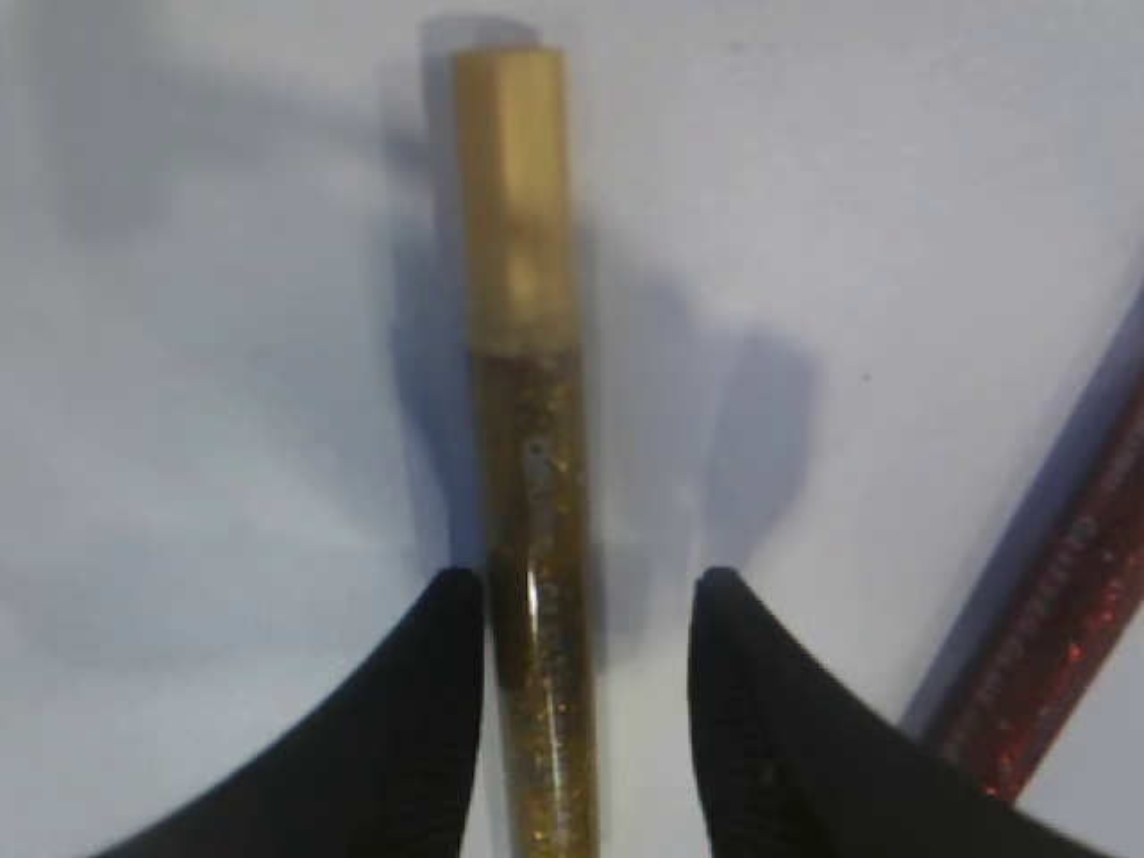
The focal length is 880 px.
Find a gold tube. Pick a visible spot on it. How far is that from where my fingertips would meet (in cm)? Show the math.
Where the fingertips would meet: pixel (589, 630), depth ≈ 12.0 cm
Gold tube: pixel (510, 90), depth ≈ 9.1 cm
Forward = object depth - fingertip depth = 9.1 - 12.0 = -2.9 cm
Right of the fingertips ≈ -0.9 cm
Down from the fingertips ≈ -6.3 cm
Straight-line distance = √(forward² + right² + down²) = √((-2.9)² + (-0.9)² + (-6.3)²) = 7.0 cm
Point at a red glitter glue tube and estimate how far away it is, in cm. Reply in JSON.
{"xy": [1066, 612], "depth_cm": 12.7}
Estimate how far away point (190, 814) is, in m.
0.067
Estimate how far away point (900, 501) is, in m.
0.127
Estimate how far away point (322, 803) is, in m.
0.068
